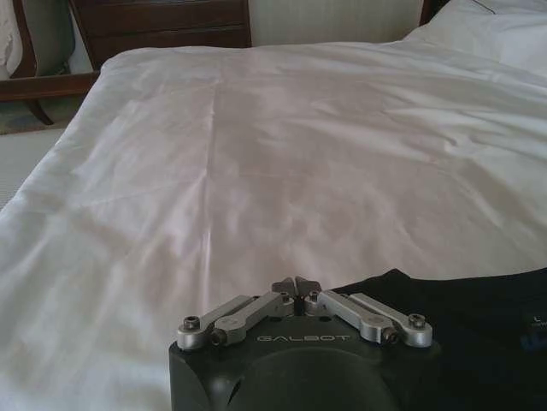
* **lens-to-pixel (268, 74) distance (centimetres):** 83
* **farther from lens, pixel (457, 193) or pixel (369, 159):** pixel (369, 159)
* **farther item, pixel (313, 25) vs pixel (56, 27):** pixel (313, 25)
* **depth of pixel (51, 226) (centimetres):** 41
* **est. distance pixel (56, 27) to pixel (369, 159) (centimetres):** 262
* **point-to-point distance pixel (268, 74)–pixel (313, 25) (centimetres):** 238
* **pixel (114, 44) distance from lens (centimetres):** 227
